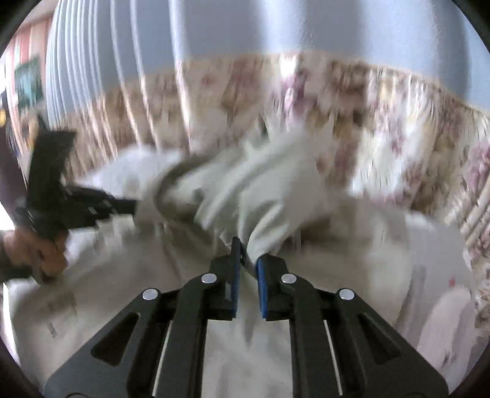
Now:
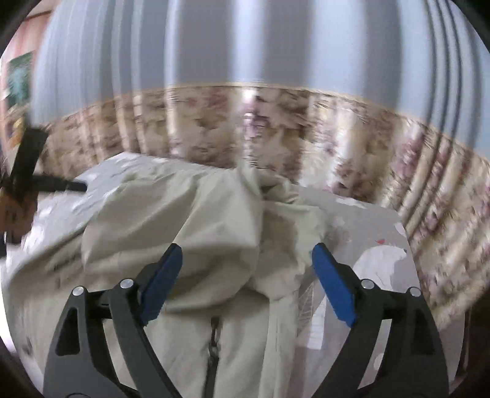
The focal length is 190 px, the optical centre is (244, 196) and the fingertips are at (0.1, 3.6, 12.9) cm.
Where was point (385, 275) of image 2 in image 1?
[450, 331]
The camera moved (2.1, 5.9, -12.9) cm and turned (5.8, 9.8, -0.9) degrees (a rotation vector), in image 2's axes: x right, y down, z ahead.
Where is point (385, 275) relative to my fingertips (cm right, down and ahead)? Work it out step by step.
Same point in image 1: (450, 331)
Lens distortion: too large to triangulate
Depth ≈ 22.6 cm
Right of the camera ≈ 23.1 cm
Down from the camera ≈ 13.0 cm
Offset = (right, down, depth) - fingertips = (23.1, 13.0, 22.6) - (0.1, 3.6, 12.9) = (23.0, 9.4, 9.7) cm
Between the fingers? no
